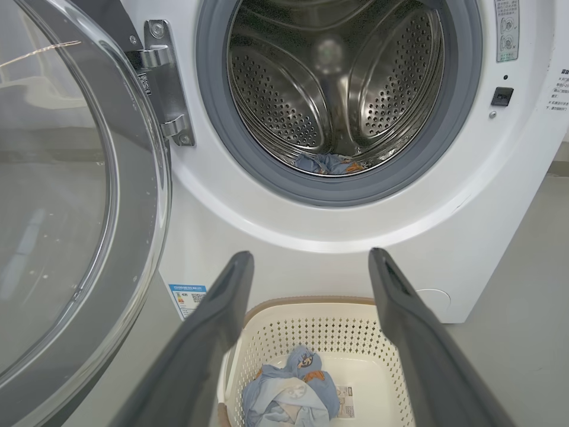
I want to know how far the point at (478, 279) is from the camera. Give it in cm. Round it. 46 cm
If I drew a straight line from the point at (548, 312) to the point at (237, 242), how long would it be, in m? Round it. 0.66 m
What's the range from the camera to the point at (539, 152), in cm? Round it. 32 cm
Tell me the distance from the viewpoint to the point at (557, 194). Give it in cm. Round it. 92 cm
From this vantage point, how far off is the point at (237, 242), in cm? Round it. 45 cm
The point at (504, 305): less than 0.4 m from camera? no
